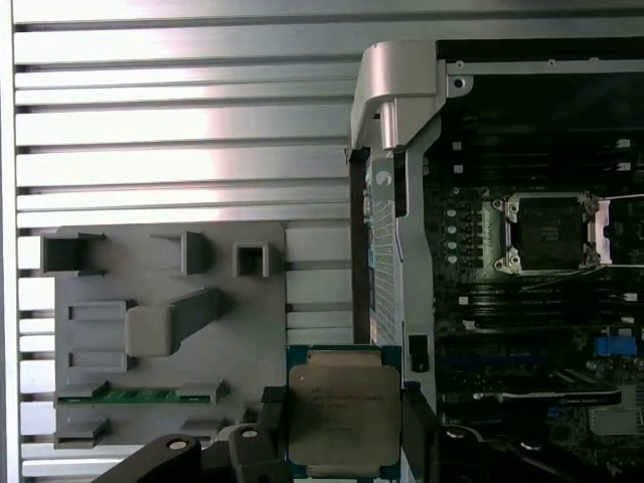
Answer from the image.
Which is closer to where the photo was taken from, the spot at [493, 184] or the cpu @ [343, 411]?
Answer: the cpu @ [343, 411]
